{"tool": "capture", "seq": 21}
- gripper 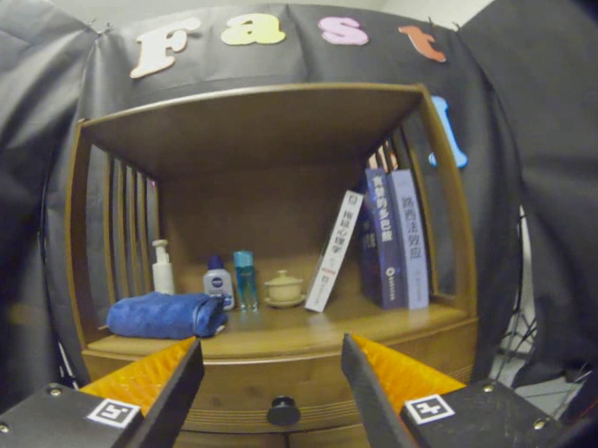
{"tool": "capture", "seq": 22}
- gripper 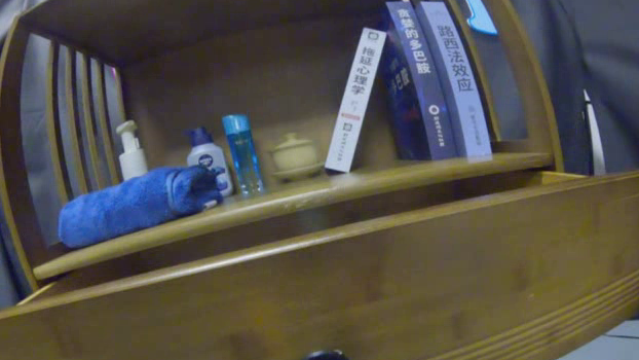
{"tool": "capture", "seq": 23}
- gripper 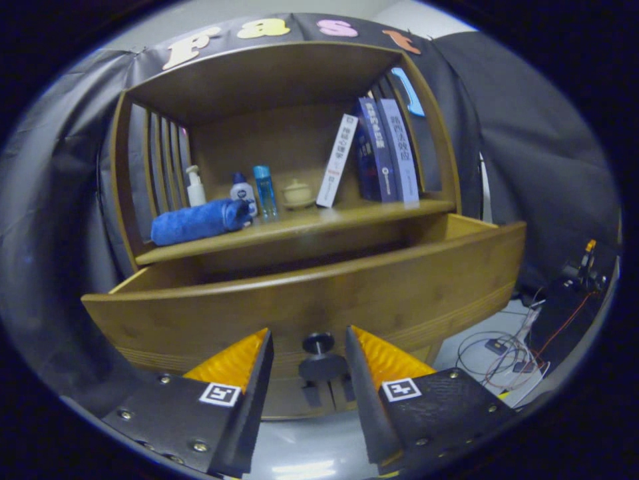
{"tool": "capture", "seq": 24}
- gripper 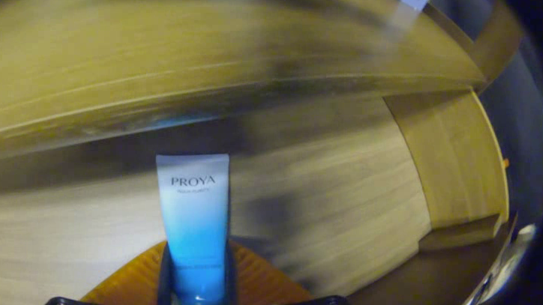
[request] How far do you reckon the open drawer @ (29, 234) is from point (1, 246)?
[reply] 0.040 m
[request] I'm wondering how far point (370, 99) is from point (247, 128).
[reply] 0.141 m
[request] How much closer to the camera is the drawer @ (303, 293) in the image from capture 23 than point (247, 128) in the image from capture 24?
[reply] 0.029 m
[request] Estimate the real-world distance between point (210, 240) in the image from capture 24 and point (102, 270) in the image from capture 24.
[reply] 0.083 m
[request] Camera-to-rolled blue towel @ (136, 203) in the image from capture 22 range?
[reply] 0.300 m
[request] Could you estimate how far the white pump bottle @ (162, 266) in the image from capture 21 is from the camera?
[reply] 0.543 m
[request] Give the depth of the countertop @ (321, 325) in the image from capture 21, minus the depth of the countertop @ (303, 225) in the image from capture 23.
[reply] 0.108 m
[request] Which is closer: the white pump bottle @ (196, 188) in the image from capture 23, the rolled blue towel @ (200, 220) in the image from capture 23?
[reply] the rolled blue towel
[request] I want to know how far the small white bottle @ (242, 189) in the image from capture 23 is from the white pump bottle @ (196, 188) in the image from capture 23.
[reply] 0.122 m
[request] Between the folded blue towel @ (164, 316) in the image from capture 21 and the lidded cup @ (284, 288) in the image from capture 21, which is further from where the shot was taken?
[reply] the lidded cup
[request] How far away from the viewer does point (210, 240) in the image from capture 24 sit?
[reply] 0.124 m
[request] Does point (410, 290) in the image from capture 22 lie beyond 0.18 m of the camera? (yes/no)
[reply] no
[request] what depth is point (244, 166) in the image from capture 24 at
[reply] 0.171 m
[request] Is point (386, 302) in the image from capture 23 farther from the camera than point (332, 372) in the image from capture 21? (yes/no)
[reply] no
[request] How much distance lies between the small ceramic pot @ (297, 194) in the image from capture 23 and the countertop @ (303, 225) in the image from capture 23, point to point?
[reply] 0.251 m
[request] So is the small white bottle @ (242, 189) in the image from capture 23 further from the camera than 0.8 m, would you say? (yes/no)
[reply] no
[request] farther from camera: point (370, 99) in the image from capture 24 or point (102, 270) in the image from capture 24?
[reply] point (370, 99) in the image from capture 24
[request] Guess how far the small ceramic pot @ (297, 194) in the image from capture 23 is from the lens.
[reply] 0.517 m
